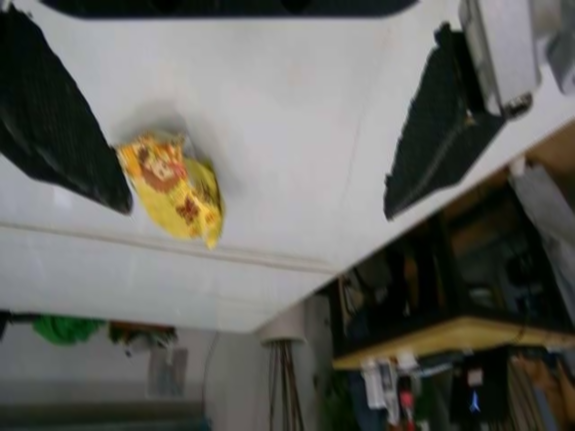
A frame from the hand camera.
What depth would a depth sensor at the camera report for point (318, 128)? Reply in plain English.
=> Its depth is about 258 mm.
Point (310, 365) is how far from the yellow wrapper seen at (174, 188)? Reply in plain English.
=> Looks like 2721 mm.
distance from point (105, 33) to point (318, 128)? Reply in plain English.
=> About 165 mm, straight-line.
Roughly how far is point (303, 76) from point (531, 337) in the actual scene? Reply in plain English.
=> Just about 1524 mm.
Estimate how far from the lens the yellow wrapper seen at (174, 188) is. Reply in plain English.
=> Maybe 251 mm.
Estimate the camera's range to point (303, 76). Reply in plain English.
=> 219 mm or so.
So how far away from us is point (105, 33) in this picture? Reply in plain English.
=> 188 mm.
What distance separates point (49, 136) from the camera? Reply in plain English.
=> The camera is 83 mm from point (49, 136).
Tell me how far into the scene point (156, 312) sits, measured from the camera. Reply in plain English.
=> 627 mm or so.
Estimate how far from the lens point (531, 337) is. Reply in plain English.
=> The camera is 1233 mm from point (531, 337).
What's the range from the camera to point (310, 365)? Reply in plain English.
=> I'd say 2725 mm.
